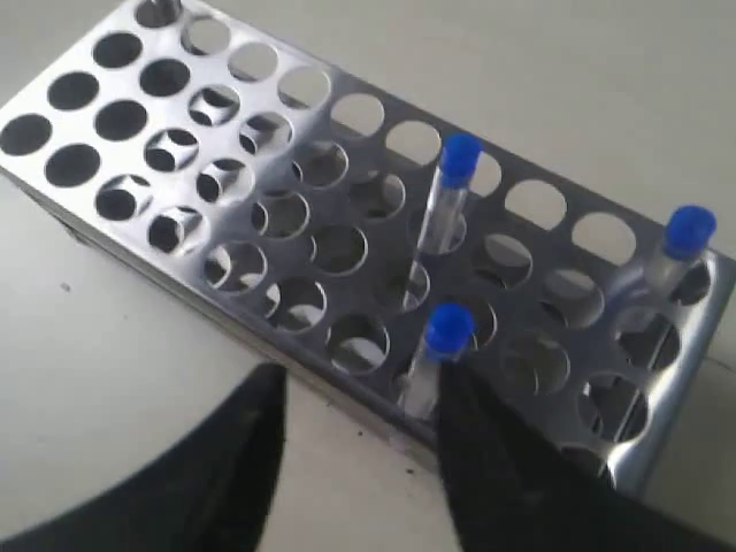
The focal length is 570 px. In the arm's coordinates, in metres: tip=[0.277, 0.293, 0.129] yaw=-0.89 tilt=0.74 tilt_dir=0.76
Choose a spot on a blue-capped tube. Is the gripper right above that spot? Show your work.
Blue-capped tube: at (451, 327)
Where the gripper would land: (374, 427)
Offset right in the picture ~ 0.022 m
Offset up in the picture ~ 0.022 m
Picture right, in the arm's axes = (cos(yaw), sin(yaw)) = (cos(-0.89), sin(-0.89)) = (0.629, -0.777)
Picture up, in the arm's axes = (-sin(yaw), cos(yaw)) = (0.777, 0.629)
Move = offset right * picture right + offset up * picture up = 0.022 * (0.629, -0.777) + 0.022 * (0.777, 0.629) = (0.031, -0.003) m
Target = tip + move = (0.277, 0.293) + (0.031, -0.003) = (0.308, 0.290) m
Distance to move = sqrt(0.031**2 + (-0.003)**2) = 0.031 m
Lined up (within 0.02 m)? 0.031 >= 0.02, so no
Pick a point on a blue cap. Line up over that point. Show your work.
Blue cap: at (691, 227)
Where the gripper would land: (374, 427)
Offset right in the picture ~ 0.091 m
Offset up in the picture ~ 0.054 m
Picture right, in the arm's axes = (cos(yaw), sin(yaw)) = (cos(-0.89), sin(-0.89)) = (0.629, -0.777)
Picture up, in the arm's axes = (-sin(yaw), cos(yaw)) = (0.777, 0.629)
Move = offset right * picture right + offset up * picture up = 0.091 * (0.629, -0.777) + 0.054 * (0.777, 0.629) = (0.099, -0.037) m
Target = tip + move = (0.277, 0.293) + (0.099, -0.037) = (0.376, 0.256) m
Distance to move = sqrt(0.099**2 + (-0.037)**2) = 0.106 m
Lined up before moving (within 0.02 m)? 0.106 >= 0.02, so no
